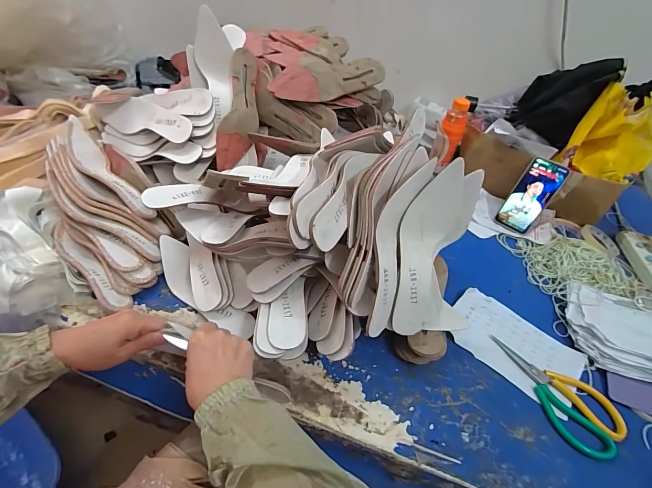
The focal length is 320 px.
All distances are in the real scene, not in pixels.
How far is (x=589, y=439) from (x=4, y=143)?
1.037 metres

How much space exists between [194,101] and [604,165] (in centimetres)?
83.9

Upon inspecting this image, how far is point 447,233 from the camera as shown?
1.447ft

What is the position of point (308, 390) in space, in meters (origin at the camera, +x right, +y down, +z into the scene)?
(-0.025, 0.207, 0.448)

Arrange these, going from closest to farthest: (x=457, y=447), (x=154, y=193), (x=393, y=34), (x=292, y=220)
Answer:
1. (x=292, y=220)
2. (x=457, y=447)
3. (x=154, y=193)
4. (x=393, y=34)

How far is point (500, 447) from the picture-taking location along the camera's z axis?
0.415 m

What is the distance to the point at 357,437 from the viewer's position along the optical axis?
41.2 cm

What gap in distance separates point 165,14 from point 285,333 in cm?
125.6

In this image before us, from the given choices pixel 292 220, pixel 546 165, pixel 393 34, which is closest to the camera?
pixel 292 220

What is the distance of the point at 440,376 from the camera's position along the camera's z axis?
0.478 meters

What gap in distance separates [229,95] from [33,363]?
0.505 meters

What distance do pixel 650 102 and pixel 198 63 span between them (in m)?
0.910

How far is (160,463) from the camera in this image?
17.32 inches

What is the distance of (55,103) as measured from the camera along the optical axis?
63.9cm

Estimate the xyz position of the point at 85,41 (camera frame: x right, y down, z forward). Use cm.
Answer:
(-71.0, -59.9, 94.1)

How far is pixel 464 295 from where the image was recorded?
58.0cm

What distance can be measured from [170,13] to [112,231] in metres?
0.987

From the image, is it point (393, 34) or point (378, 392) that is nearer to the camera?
point (378, 392)

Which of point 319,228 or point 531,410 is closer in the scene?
point 319,228

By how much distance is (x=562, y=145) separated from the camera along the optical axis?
749 millimetres

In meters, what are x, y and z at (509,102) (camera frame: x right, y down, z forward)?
(0.489, -0.379, 0.850)

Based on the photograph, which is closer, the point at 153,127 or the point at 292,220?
the point at 292,220

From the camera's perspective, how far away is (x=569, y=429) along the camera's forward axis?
43.6cm
